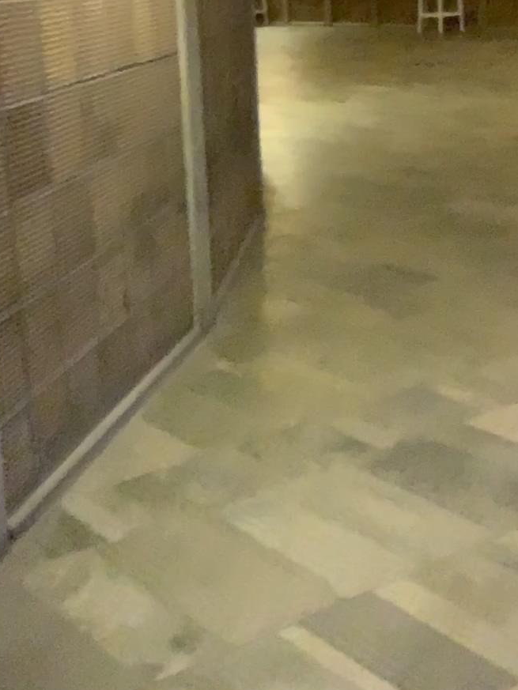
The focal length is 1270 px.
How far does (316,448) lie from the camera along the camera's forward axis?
3.70 m

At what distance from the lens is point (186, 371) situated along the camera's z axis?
4400 mm

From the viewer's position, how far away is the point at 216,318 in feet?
16.1

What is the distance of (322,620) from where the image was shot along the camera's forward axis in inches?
109

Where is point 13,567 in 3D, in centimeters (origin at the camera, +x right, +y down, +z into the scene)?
(-58, 52, 306)

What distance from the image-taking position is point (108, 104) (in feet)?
12.5

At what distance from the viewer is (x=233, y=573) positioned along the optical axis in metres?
3.00

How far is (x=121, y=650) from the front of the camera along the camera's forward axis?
8.85 ft

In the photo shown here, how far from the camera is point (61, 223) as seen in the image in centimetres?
346

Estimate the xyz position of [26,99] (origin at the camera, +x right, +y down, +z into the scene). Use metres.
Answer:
(-0.59, -0.62, 3.19)

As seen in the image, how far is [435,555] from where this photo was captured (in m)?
3.03
